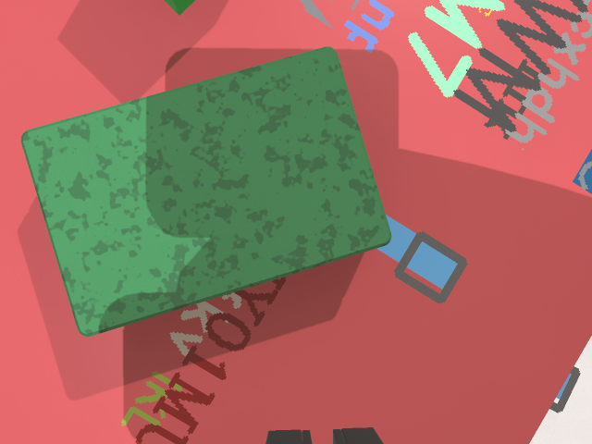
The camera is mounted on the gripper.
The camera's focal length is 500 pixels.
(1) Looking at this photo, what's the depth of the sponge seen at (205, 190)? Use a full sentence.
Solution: Along the camera's viewing axis, the sponge seen at (205, 190) is 139mm out.
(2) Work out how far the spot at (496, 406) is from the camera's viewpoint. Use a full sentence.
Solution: The distance between the lens and the spot at (496, 406) is 171mm.
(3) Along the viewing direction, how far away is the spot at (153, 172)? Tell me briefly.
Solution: The spot at (153, 172) sits 138mm from the camera.
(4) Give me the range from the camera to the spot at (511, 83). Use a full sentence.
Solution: The image puts the spot at (511, 83) at a depth of 173mm.
